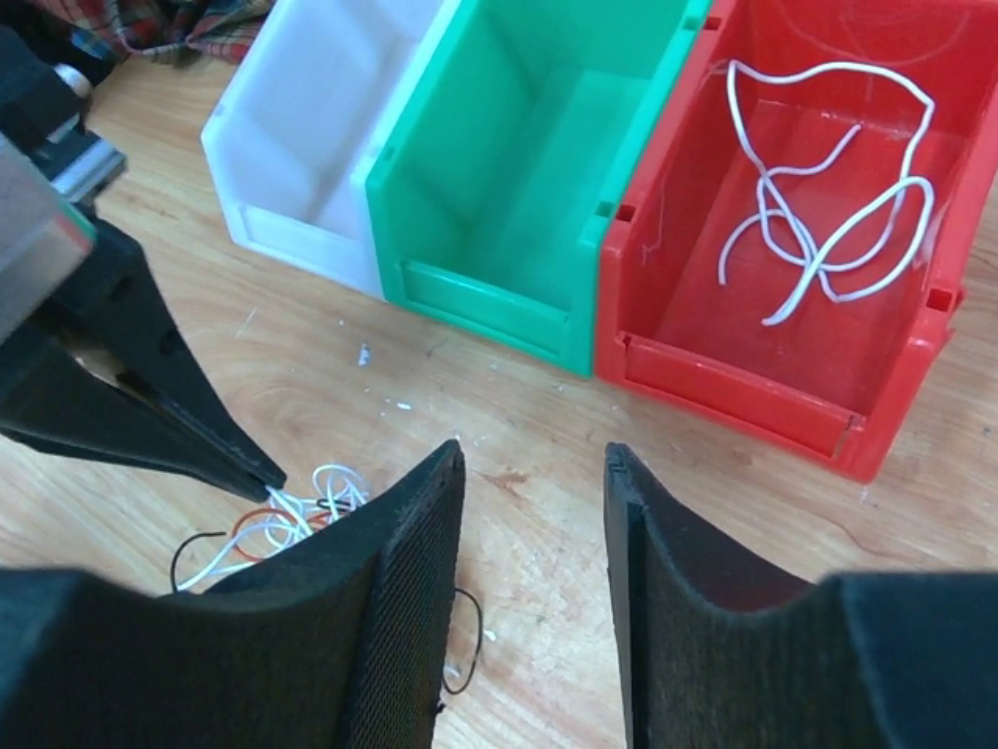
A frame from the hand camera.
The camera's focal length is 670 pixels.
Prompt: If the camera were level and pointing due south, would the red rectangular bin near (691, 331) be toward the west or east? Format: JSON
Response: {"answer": "west"}

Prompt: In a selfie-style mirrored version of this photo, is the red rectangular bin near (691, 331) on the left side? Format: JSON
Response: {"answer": "yes"}

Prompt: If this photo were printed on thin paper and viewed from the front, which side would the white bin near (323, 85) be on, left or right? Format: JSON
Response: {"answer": "left"}

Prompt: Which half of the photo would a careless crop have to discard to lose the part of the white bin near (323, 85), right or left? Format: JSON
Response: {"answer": "left"}

